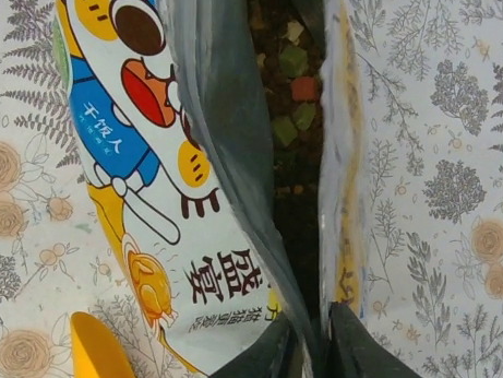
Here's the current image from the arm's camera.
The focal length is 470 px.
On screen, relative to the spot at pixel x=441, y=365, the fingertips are higher.
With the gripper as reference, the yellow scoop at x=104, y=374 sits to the left.
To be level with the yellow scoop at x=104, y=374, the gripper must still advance 6 cm.
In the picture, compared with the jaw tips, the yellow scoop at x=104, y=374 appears lower.
